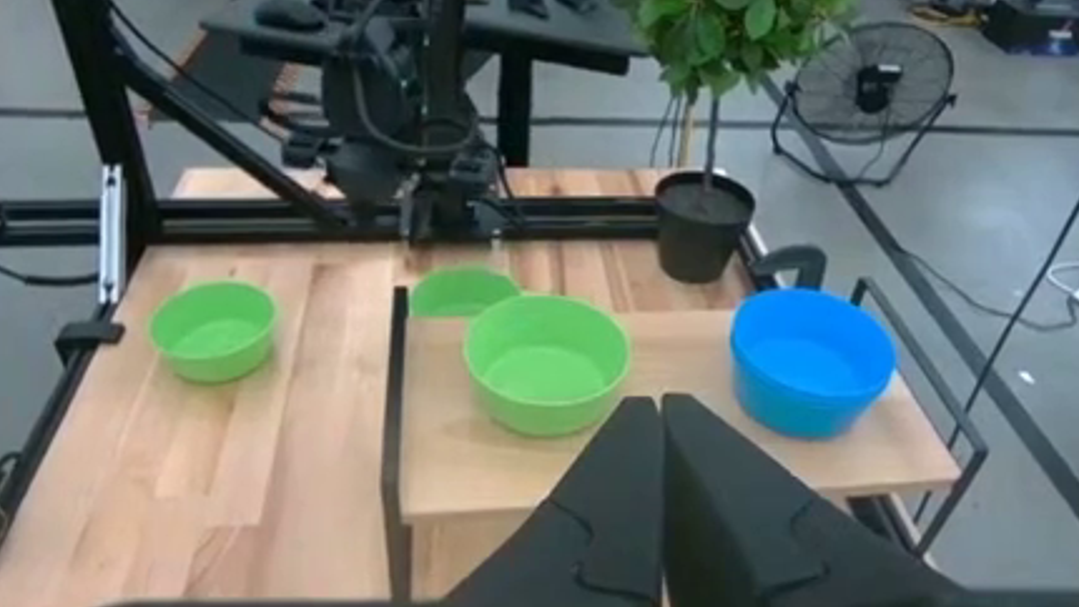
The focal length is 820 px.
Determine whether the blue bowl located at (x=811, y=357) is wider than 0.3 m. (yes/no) no
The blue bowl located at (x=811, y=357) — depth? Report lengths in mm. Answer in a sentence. In this image, the depth of the blue bowl located at (x=811, y=357) is roughly 626 mm.
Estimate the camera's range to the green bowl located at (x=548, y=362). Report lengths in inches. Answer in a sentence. In this image, the depth of the green bowl located at (x=548, y=362) is roughly 24.4 in.
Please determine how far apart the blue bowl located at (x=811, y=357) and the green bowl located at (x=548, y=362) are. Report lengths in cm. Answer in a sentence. The Euclidean distance from the blue bowl located at (x=811, y=357) to the green bowl located at (x=548, y=362) measures 20.2 cm.
